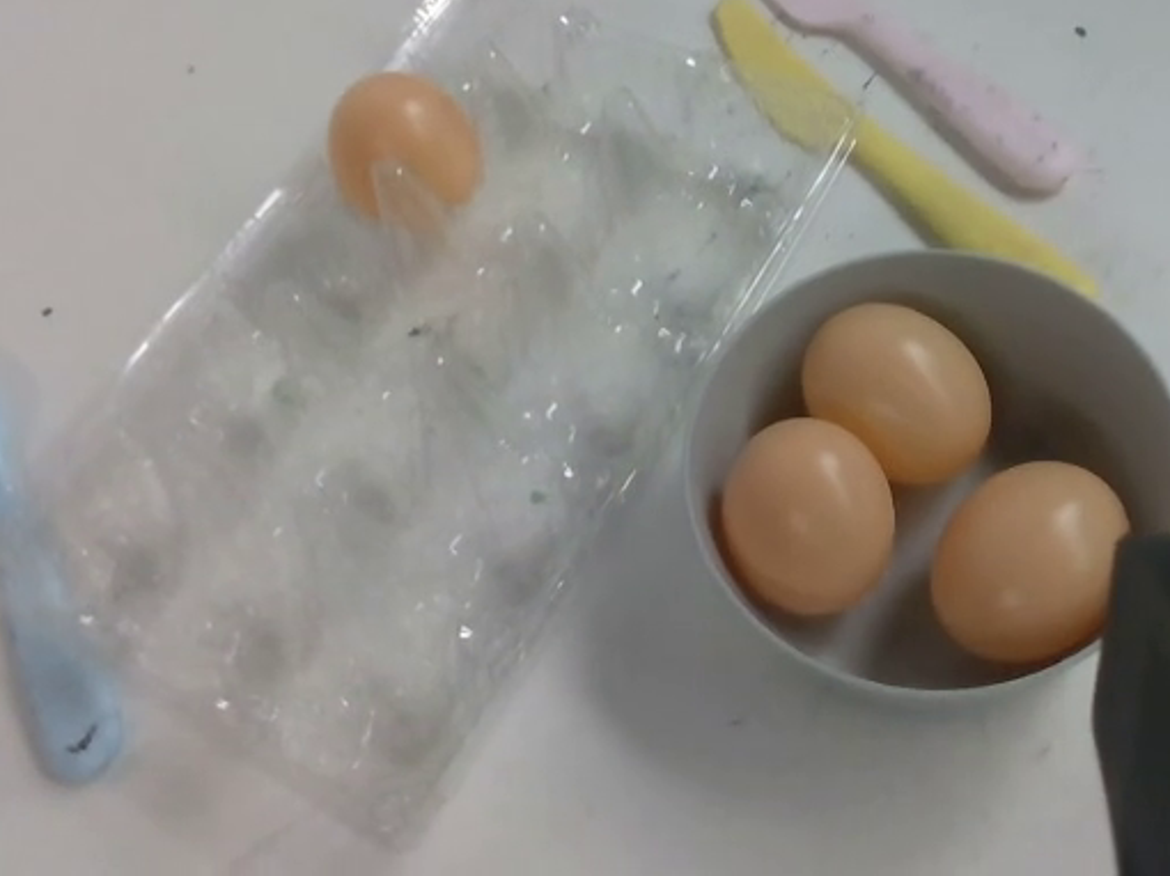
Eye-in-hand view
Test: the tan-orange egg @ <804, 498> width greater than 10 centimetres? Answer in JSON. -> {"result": false}
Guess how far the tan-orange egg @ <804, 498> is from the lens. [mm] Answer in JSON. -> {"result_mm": 332}
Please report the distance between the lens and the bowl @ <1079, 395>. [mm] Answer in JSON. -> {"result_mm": 367}
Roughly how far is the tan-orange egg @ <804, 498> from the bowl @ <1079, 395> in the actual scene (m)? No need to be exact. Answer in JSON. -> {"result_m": 0.09}
